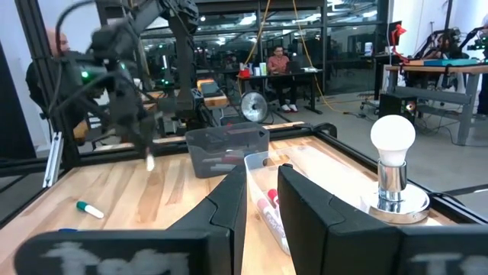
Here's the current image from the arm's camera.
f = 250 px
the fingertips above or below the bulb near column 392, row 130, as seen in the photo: below
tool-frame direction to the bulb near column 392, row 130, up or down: down
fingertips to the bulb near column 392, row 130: 324 millimeters
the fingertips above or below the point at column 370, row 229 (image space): above
